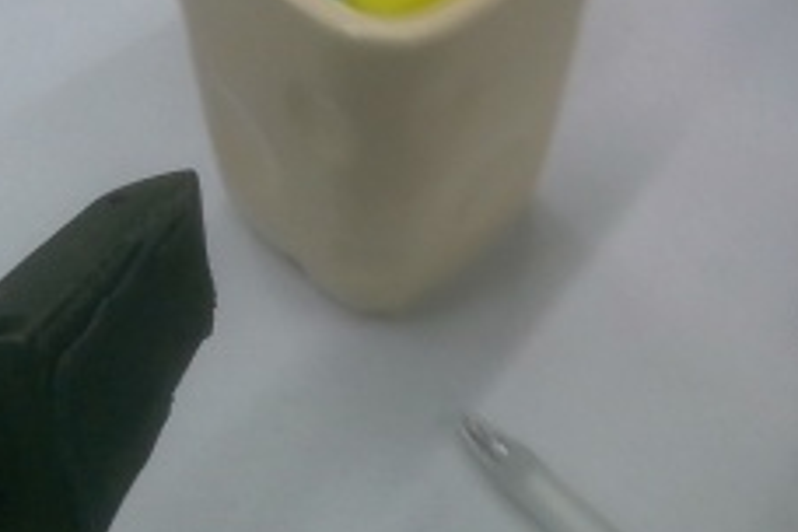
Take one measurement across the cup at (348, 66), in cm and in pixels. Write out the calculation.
Physical size ≈ 9.4 cm
Opposite edges: (202, 96), (580, 20)
Size in pixels = sqrt((580 - 202)^2 + (96 - 20)^2) = 386 px
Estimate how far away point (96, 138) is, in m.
0.256
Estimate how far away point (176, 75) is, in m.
0.278
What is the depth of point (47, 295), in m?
0.067
